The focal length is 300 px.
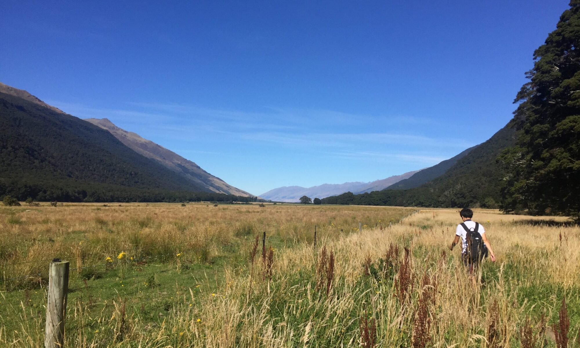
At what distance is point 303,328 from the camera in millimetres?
3209

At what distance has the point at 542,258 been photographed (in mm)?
6840

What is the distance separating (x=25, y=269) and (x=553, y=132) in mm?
20660

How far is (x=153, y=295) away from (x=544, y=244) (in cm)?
1061

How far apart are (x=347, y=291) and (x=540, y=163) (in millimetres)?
16723

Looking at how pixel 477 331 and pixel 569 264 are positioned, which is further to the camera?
pixel 569 264

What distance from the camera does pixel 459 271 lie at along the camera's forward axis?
150 inches

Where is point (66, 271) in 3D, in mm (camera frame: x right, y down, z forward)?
(-2037, 883, 2768)

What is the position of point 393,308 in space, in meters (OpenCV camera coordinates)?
(1.06, 1.37, 3.10)

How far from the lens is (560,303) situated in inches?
182

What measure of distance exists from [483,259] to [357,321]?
2865mm

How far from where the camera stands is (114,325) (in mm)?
3818

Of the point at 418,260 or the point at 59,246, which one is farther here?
the point at 59,246

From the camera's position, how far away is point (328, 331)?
325cm

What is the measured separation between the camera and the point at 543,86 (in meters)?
17.4

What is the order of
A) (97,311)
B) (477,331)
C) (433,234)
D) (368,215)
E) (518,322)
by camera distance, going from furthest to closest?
(368,215)
(433,234)
(97,311)
(518,322)
(477,331)

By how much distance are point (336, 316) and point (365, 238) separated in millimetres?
6141

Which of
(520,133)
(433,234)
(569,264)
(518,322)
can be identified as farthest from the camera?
(520,133)

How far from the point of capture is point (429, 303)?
2984 mm

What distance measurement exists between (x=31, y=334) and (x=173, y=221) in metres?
13.7

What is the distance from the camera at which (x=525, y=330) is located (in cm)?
201

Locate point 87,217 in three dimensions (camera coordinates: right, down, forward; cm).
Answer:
(-1307, 282, 1961)

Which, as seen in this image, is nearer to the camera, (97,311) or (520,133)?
(97,311)
